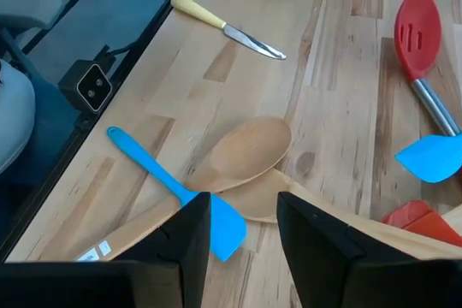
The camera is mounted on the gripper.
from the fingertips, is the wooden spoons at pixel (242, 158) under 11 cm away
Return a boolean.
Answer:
false
